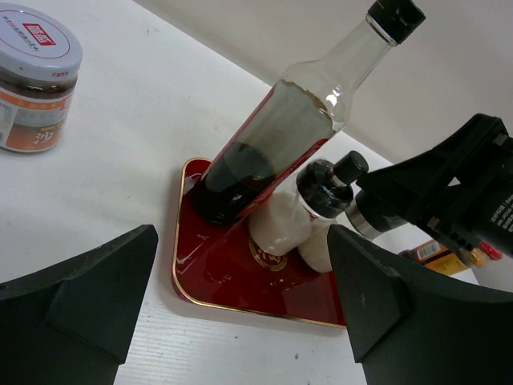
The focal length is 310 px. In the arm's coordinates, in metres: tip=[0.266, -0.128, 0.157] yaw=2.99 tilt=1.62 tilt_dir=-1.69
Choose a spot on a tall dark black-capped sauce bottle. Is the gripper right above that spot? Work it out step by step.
Tall dark black-capped sauce bottle: pixel (305, 108)
Where the gripper would land: (133, 325)
Error right in the image ≈ 0.038 m
Error up in the image ≈ 0.113 m
Image right, in the arm's axes = (cos(yaw), sin(yaw)) = (cos(2.99), sin(2.99)) = (-0.989, 0.151)
Image up, in the arm's axes = (-sin(yaw), cos(yaw)) = (-0.151, -0.989)
Move = error right × image right + error up × image up = 0.038 × (-0.989, 0.151) + 0.113 × (-0.151, -0.989) = (-0.055, -0.106) m
New position = tip + move = (0.266, -0.128) + (-0.055, -0.106) = (0.211, -0.234) m
Distance to move = √((-0.055)² + (-0.106)²) = 0.119 m
Lined up (within 0.02 m)? 0.119 ≥ 0.02, so no
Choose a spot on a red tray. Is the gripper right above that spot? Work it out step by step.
Red tray: pixel (221, 270)
Where the gripper would land: (133, 325)
Error right in the image ≈ 0.070 m
Error up in the image ≈ 0.067 m
Image right, in the arm's axes = (cos(yaw), sin(yaw)) = (cos(2.99), sin(2.99)) = (-0.989, 0.151)
Image up, in the arm's axes = (-sin(yaw), cos(yaw)) = (-0.151, -0.989)
Move = error right × image right + error up × image up = 0.070 × (-0.989, 0.151) + 0.067 × (-0.151, -0.989) = (-0.079, -0.056) m
New position = tip + move = (0.266, -0.128) + (-0.079, -0.056) = (0.187, -0.184) m
Distance to move = √((-0.079)² + (-0.056)²) = 0.097 m
Lined up (within 0.02 m)? 0.097 ≥ 0.02, so no
